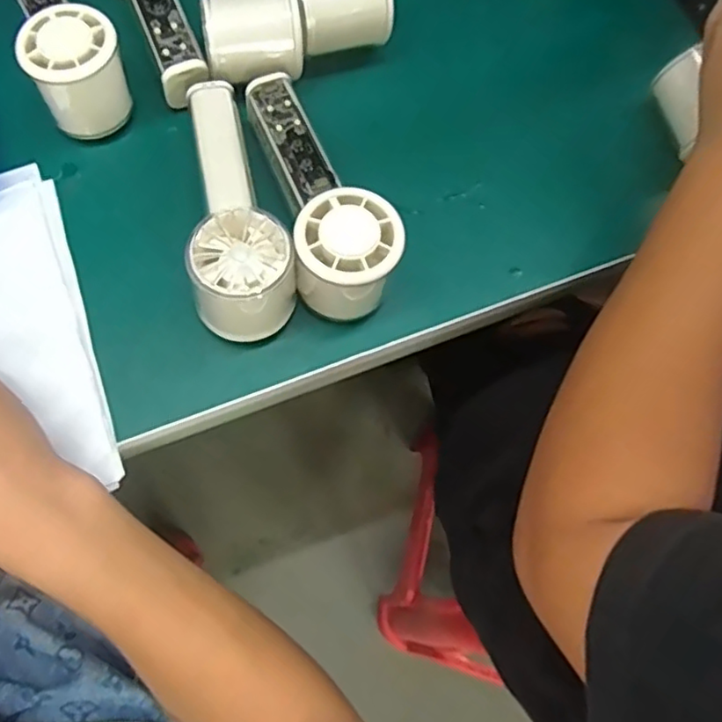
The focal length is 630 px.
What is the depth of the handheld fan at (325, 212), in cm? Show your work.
Opposite edges: (278, 72), (349, 322)
Actual size ≈ 15.3 cm
Size in the image = √((349 - 278)² + (322 - 72)²) = 260 px
Depth = focal length · actual size / size in the image = 630 · 15.3 / 260 = 37.1 cm
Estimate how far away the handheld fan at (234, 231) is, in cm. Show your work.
Opposite edges: (198, 83), (261, 342)
Actual size ≈ 15.6 cm
Size in the image = √((261 - 198)² + (342 - 83)²) = 267 px
Depth = focal length · actual size / size in the image = 630 · 15.6 / 267 = 36.8 cm
